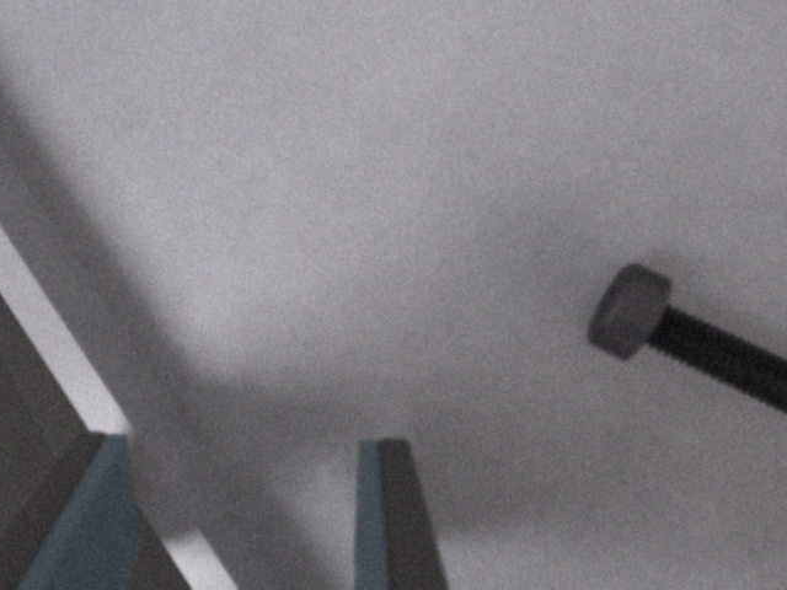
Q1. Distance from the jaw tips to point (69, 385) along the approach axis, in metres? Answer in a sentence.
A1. The along-axis distance from the fingertips to point (69, 385) works out to 0.009 metres.

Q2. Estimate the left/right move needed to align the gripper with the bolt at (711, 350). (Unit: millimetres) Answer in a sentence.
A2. The sideways correction needed to align the end effector with the bolt at (711, 350) is 56 millimetres to the right.

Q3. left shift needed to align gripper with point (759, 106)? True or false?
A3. False.

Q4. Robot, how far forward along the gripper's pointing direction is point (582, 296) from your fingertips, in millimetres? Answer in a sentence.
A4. Projected onto the approach axis, the distance from the fingertips to point (582, 296) comes to 7 millimetres.

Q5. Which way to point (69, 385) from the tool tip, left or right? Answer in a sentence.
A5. With respect to the fingers, point (69, 385) is located on the left.

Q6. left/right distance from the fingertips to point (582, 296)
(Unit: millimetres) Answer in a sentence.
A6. Measured left/right from the fingertips, point (582, 296) sits 45 millimetres to the right.

